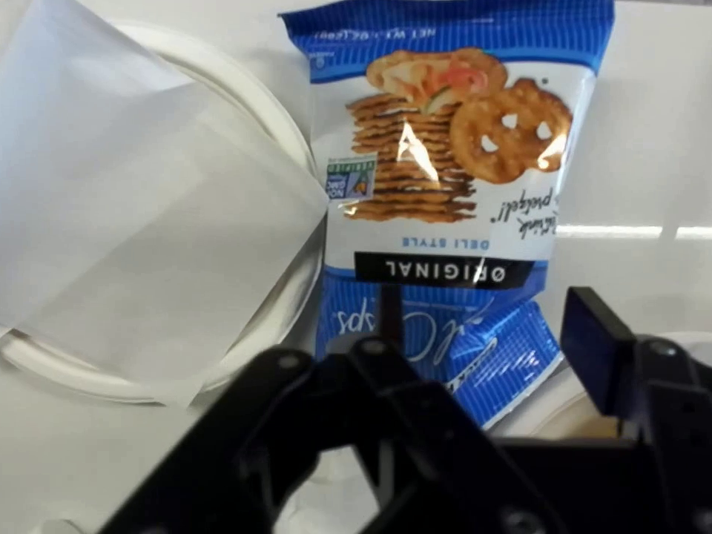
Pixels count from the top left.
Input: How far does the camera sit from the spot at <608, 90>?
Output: 24.6 centimetres from the camera.
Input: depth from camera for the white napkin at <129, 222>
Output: 22.6 centimetres, roughly.
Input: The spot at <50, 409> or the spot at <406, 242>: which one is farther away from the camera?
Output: The spot at <50, 409> lies farther out.
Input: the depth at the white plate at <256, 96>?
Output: About 22.8 centimetres from the camera.
